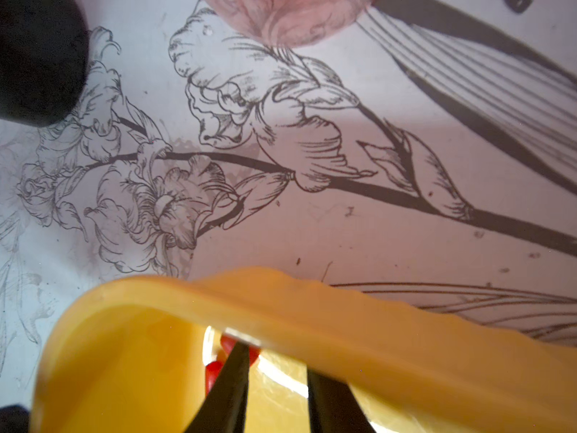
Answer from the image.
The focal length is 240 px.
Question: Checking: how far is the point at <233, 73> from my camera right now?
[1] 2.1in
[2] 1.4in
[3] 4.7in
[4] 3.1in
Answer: [3]

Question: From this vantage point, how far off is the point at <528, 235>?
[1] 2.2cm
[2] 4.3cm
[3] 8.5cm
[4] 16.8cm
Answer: [3]

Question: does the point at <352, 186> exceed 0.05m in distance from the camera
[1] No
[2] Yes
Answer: [2]

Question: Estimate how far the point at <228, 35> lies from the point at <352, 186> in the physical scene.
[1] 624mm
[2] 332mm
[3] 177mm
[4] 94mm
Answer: [4]

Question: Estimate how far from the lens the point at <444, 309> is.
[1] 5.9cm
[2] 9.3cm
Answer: [2]

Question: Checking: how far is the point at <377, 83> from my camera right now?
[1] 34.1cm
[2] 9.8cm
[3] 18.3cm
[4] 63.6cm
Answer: [2]

